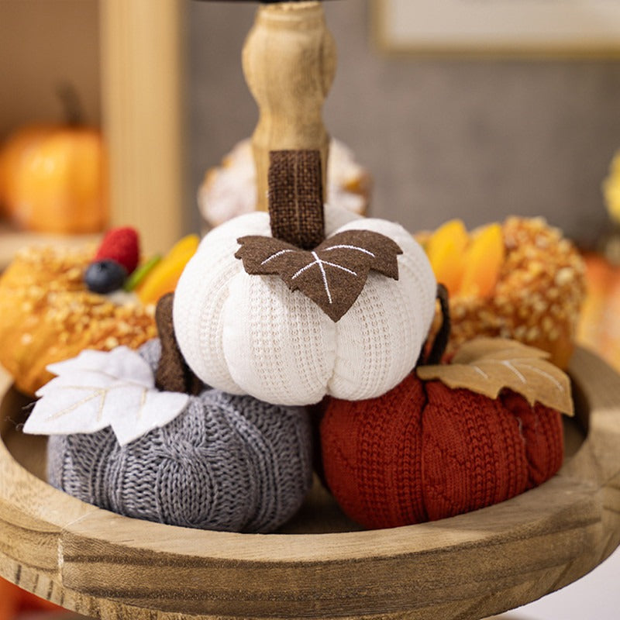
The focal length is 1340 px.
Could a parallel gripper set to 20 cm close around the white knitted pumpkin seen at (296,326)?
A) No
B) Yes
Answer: B)
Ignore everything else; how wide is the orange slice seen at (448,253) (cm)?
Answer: 1.6 cm
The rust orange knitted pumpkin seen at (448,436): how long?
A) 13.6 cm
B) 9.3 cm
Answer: B)
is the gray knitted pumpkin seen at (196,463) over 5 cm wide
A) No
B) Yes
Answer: B)
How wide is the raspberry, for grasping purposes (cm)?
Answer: 1.8 cm
